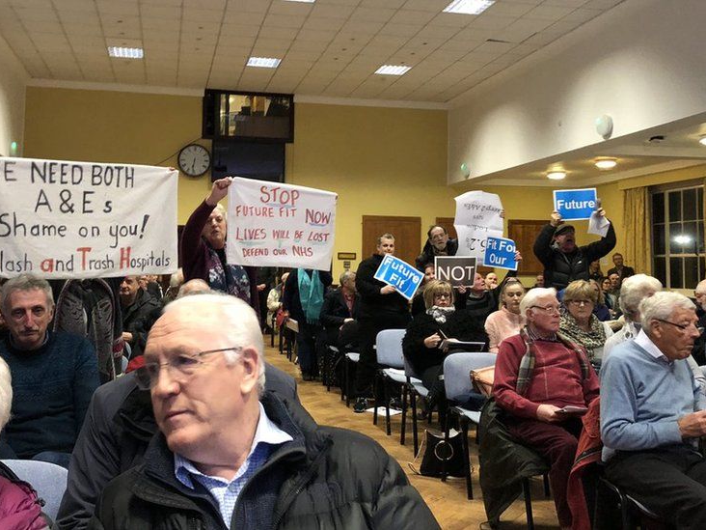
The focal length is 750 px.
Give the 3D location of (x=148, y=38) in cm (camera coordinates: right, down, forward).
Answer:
(-302, -335, 1097)

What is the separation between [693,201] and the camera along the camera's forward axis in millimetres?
13184

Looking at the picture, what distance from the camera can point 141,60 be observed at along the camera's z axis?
12228 millimetres

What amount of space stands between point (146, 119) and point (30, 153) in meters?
2.17

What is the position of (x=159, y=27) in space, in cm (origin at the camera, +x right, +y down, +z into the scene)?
(-273, -335, 1049)

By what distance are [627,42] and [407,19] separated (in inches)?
109

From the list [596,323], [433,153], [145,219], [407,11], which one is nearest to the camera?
[145,219]

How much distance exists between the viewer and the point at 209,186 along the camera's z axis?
46.6ft

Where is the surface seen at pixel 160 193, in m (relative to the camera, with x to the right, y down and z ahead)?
(-1.02, -0.38, 3.94)

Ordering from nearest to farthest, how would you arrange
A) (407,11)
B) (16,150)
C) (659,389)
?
(659,389)
(407,11)
(16,150)

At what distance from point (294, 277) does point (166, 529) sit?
8.65 meters

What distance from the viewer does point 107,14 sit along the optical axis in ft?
32.7

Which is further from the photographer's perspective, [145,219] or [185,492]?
[145,219]

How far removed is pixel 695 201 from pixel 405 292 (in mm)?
8269

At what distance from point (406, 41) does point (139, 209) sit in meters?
8.04

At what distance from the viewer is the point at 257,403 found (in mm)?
1559

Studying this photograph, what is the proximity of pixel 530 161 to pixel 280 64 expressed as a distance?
4.38 metres

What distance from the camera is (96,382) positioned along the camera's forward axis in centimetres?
301

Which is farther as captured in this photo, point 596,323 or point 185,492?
point 596,323

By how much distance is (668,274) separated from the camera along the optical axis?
1371cm

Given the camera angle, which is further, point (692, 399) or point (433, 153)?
point (433, 153)

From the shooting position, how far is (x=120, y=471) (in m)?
1.89

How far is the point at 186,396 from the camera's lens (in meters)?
1.44
